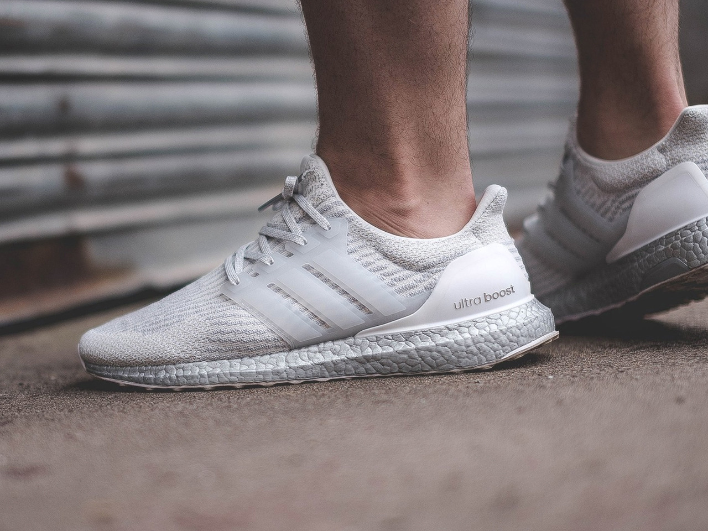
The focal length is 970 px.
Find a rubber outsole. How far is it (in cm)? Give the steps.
Position in the image: (362, 355)
Endpoints: (89, 373), (556, 334)
Apparent size = sqrt((556 - 89)**2 + (373 - 334)**2) = 469 px
Physical size ~ 29.5 cm
Distance = focal length * physical size / apparent size = 970 * 29.5 / 469 = 61.0 cm
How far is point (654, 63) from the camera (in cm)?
66.6
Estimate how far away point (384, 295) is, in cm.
61.0
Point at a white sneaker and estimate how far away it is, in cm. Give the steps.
Position in the image: (333, 303)
Endpoints: (82, 339), (525, 275)
Apparent size = sqrt((525 - 82)**2 + (339 - 275)**2) = 448 px
Physical size ~ 28.2 cm
Distance = focal length * physical size / apparent size = 970 * 28.2 / 448 = 61.1 cm
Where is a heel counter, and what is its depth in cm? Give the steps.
Position in the image: (467, 291)
Endpoints: (357, 336), (518, 267)
Apparent size = sqrt((518 - 357)**2 + (336 - 267)**2) = 175 px
Physical size ~ 11.1 cm
Distance = focal length * physical size / apparent size = 970 * 11.1 / 175 = 61.5 cm
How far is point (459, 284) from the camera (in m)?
0.610
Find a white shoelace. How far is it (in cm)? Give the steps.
Position in the image: (276, 229)
Endpoints: (229, 280), (311, 170)
Apparent size = sqrt((311 - 229)**2 + (280 - 170)**2) = 137 px
Physical size ~ 9.0 cm
Distance = focal length * physical size / apparent size = 970 * 9.0 / 137 = 63.7 cm
